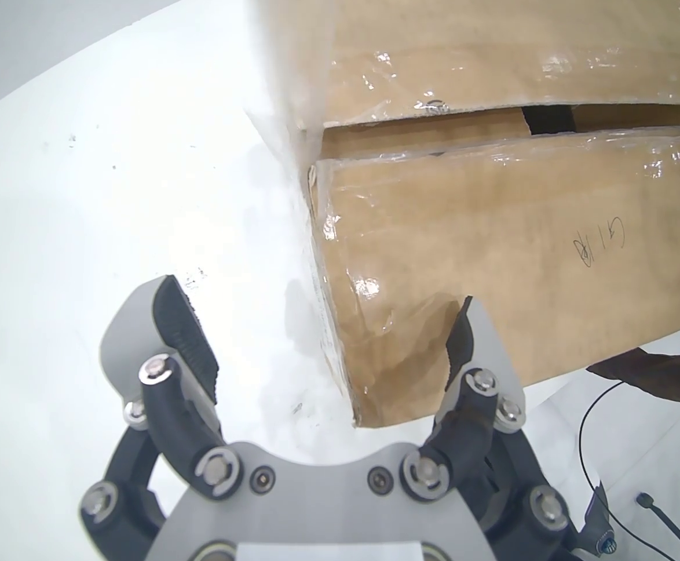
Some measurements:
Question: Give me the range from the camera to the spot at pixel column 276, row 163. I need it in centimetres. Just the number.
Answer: 28

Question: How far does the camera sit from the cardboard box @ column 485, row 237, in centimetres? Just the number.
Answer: 13

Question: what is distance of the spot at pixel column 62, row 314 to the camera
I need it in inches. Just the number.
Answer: 10

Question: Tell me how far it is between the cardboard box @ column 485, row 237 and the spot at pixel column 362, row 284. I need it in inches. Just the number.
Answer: 2

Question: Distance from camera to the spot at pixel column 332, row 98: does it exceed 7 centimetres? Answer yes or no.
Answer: yes

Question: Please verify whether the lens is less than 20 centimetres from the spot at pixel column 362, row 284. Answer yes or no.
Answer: yes

